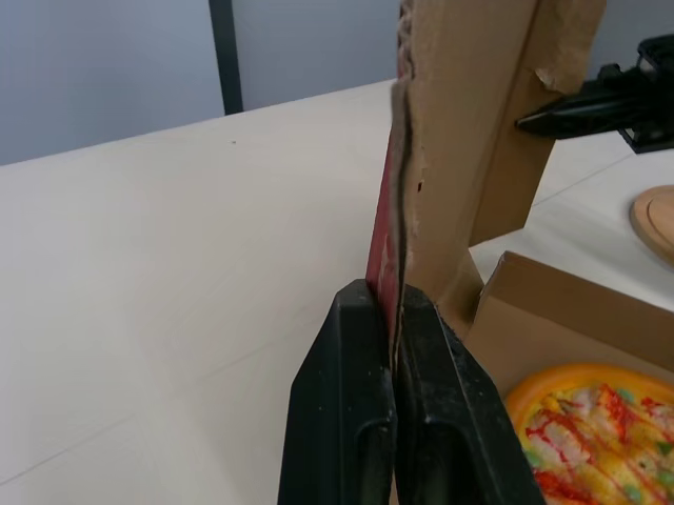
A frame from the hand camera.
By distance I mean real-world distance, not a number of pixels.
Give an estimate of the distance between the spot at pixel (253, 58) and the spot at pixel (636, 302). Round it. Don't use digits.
Thirty inches
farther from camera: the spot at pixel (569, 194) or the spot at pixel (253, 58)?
The spot at pixel (253, 58)
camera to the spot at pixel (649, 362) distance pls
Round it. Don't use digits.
Twelve inches
